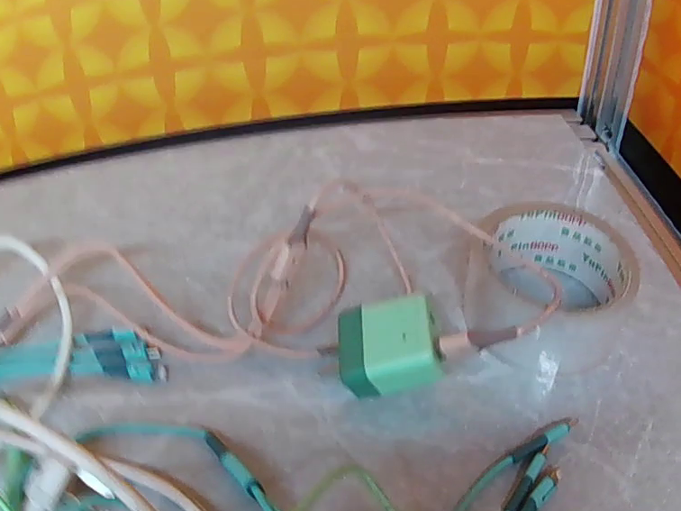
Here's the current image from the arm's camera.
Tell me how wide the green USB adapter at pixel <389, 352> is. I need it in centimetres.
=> 4.6 cm, roughly.
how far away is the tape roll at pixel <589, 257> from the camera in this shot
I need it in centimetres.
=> The tape roll at pixel <589, 257> sits about 32.6 cm away.
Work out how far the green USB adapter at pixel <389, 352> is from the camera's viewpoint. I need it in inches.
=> Maybe 10.8 in.
